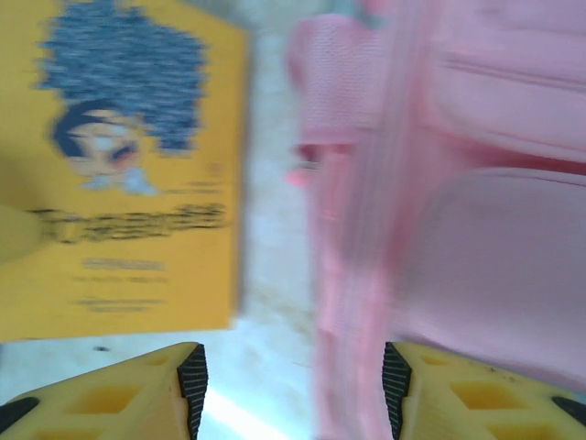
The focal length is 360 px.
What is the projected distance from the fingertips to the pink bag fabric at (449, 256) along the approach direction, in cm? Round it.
7
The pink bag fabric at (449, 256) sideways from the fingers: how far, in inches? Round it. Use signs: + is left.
-3
